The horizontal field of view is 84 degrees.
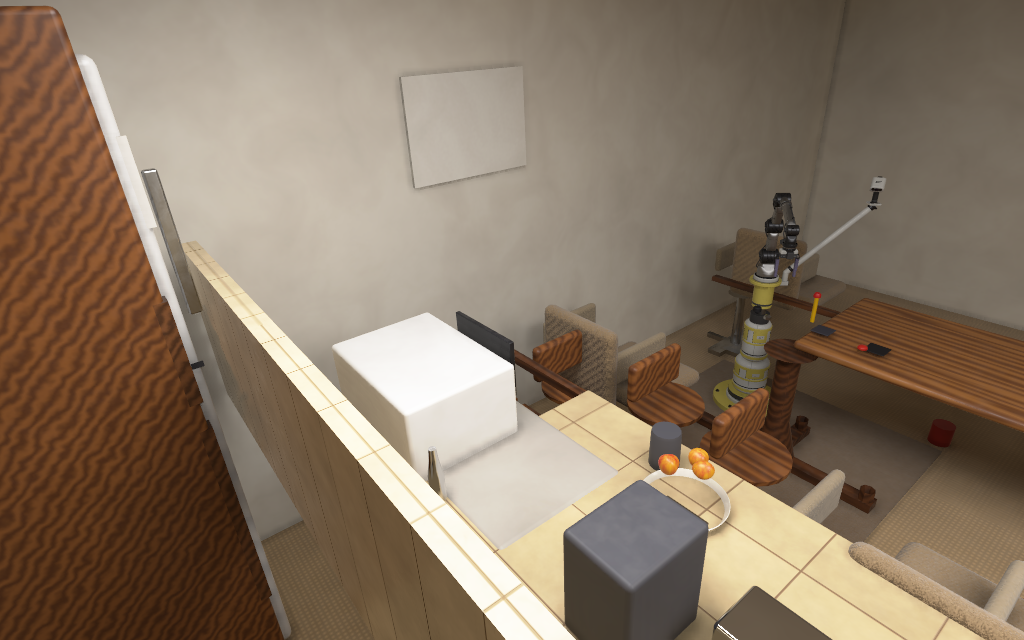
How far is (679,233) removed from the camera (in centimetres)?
425.1

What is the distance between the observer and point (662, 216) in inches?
159.73

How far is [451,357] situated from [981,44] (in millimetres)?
4649

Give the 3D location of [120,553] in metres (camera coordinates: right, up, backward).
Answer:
(-1.232, -0.735, -1.779)

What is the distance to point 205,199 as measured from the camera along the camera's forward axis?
7.313 ft

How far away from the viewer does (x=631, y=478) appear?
1778mm

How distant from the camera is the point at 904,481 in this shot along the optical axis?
3008mm

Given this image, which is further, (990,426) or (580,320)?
(990,426)

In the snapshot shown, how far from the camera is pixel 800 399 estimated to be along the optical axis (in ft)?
12.173

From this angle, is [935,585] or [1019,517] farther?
[1019,517]

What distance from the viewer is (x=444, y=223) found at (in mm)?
2946

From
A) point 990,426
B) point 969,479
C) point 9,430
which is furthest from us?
point 990,426

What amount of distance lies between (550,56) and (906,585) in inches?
107.62

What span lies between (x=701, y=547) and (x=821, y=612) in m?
0.400

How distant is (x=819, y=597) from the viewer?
1.377 meters

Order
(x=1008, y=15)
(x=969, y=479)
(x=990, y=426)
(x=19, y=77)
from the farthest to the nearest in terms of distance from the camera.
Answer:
(x=1008, y=15) → (x=990, y=426) → (x=969, y=479) → (x=19, y=77)

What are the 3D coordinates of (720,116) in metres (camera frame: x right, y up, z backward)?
(1.511, 1.475, -4.096)

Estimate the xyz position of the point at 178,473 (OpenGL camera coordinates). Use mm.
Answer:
(-1068, -492, -1810)

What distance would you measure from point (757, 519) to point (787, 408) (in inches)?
63.37

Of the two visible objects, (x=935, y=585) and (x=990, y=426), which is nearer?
(x=935, y=585)

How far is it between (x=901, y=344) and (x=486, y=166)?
2272mm

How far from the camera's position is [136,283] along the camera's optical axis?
5.143 feet

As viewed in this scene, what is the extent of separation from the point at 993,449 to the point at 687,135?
103.37 inches
